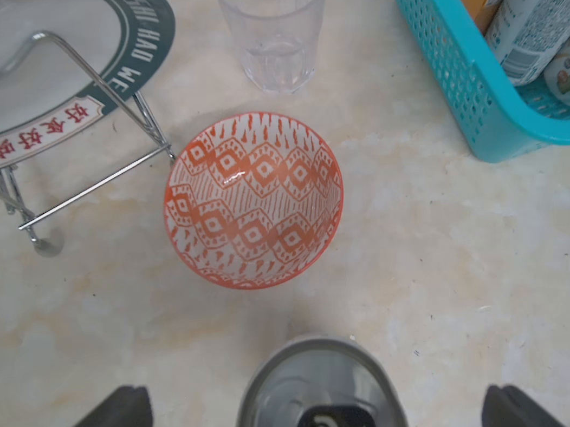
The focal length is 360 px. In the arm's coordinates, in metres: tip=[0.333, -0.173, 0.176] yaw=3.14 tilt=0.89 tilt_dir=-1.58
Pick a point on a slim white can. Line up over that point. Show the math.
Slim white can: pixel (322, 408)
Spot straight below the gripper: (306, 390)
Gap right in the picture ~ 0.005 m
Gap up in the picture ~ -0.005 m
Picture right, in the arm's axes = (cos(yaw), sin(yaw)) = (cos(3.14), sin(3.14)) = (-1.000, 0.002)
Picture up, in the arm's axes = (-sin(yaw), cos(yaw)) = (-0.002, -1.000)
Move = gap right * picture right + gap up * picture up = 0.005 * (-1.000, 0.002) + (-0.005) * (-0.002, -1.000) = (-0.005, 0.005) m
New position = tip + move = (0.333, -0.173) + (-0.005, 0.005) = (0.328, -0.168) m
Distance to move = sqrt((-0.005)**2 + 0.005**2) = 0.007 m
Lined up before moving (within 0.02 m)? 0.007 < 0.02, so yes
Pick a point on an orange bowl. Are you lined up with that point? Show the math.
Orange bowl: pixel (253, 201)
Spot straight below the gripper: (306, 390)
Gap right in the picture ~ -0.038 m
Gap up in the picture ~ 0.113 m
Picture right, in the arm's axes = (cos(yaw), sin(yaw)) = (cos(3.14), sin(3.14)) = (-1.000, 0.002)
Picture up, in the arm's axes = (-sin(yaw), cos(yaw)) = (-0.002, -1.000)
Move = gap right * picture right + gap up * picture up = -0.038 * (-1.000, 0.002) + 0.113 * (-0.002, -1.000) = (0.038, -0.113) m
New position = tip + move = (0.333, -0.173) + (0.038, -0.113) = (0.371, -0.286) m
Distance to move = sqrt(0.038**2 + (-0.113)**2) = 0.119 m
Lined up (within 0.02 m)? 0.119 >= 0.02, so no
